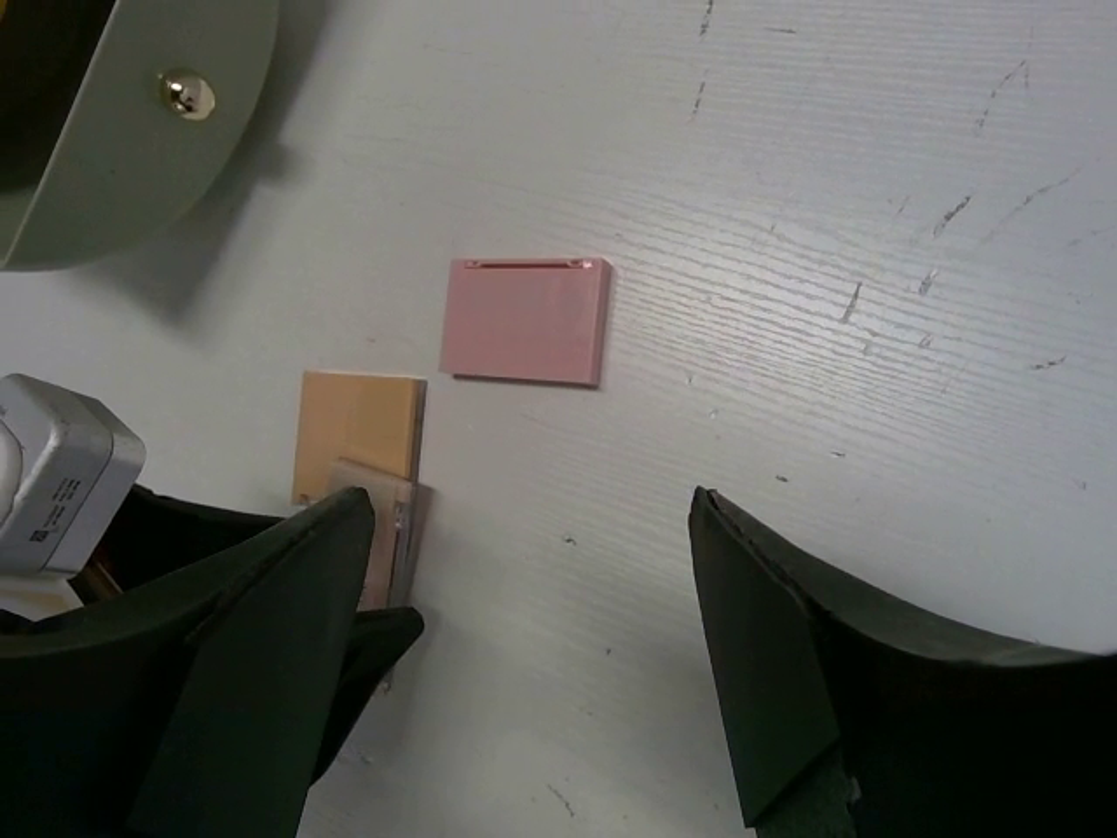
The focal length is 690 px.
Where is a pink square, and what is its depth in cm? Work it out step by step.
Location: (529, 320)
Opposite edges: (521, 381), (531, 259)
Apparent size = √((531 − 521)² + (381 − 259)²) = 122 px
True size ≈ 5.2 cm
Depth = focal length × true size ÷ apparent size = 690 × 5.2 ÷ 122 = 29.4 cm
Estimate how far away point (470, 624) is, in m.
0.305
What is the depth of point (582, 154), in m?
0.293
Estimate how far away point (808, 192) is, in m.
0.255
